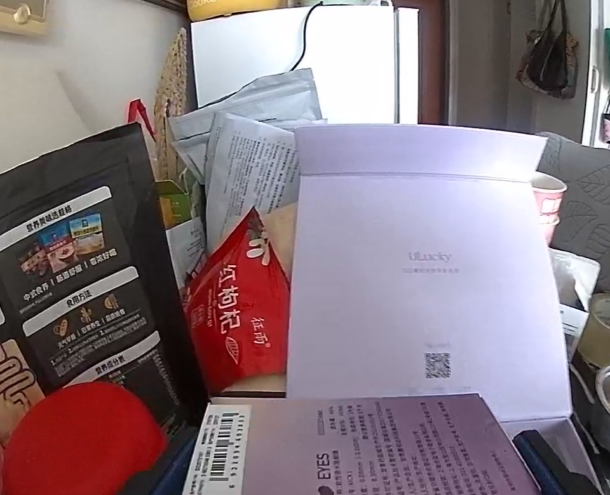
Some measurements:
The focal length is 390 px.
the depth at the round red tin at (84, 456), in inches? 5.7 in.
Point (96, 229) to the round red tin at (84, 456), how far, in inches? 5.3 in.
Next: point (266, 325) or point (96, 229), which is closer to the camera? Point (96, 229).
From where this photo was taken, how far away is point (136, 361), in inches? 9.5 in.
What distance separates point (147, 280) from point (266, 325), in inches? 4.1 in.
